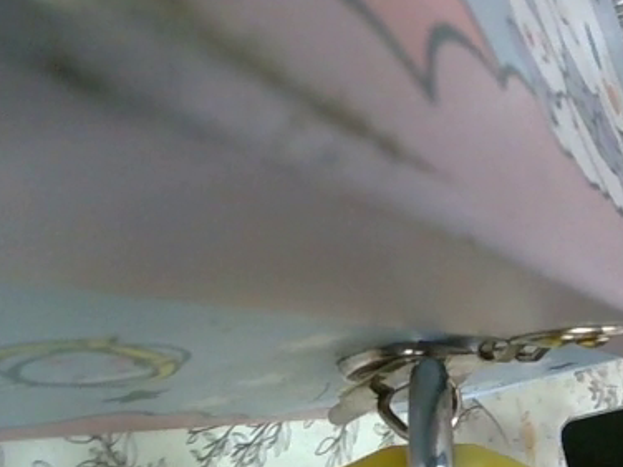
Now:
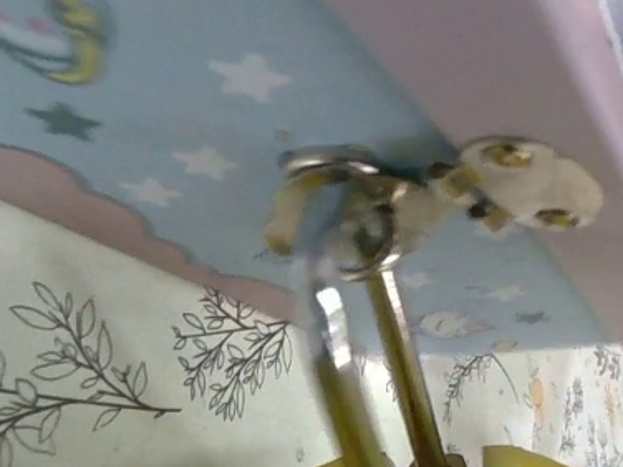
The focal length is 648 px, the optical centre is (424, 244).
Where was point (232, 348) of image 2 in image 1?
[237, 435]
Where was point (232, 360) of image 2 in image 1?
[237, 446]
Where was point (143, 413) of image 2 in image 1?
out of view
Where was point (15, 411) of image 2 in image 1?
out of view
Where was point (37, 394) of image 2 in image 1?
out of view
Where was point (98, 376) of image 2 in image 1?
out of view
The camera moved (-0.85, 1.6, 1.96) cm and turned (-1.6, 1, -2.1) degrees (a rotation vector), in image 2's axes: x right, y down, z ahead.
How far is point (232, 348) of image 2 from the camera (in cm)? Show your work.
Same point in image 1: (237, 435)
Lens distortion: small
Corrected for the turn = (237, 435) rotated by (1.6, -1, 2.1) degrees = (220, 409)
Disparity in y = 409 - 348 = 61 px
Pixels from centre = 409 - 244 = 165 px
Depth = (focal length * move down - pixels from centre * move ahead) / disparity = (648 * 1.6 - 165 * 1.96) / 61 = (1036.8 - 323.4) / 61 = 713.4 / 61 = 11.7 cm
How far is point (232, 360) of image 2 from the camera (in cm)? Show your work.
Same point in image 1: (237, 446)
Lens distortion: small
Corrected for the turn = (237, 446) rotated by (1.6, -1, 2.1) degrees = (219, 420)
Disparity in y = 420 - 360 = 60 px
Pixels from centre = 420 - 244 = 176 px
Depth = (focal length * move down - pixels from centre * move ahead) / disparity = (648 * 1.6 - 176 * 1.96) / 60 = (1036.8 - 344.96) / 60 = 691.84 / 60 = 11.5 cm
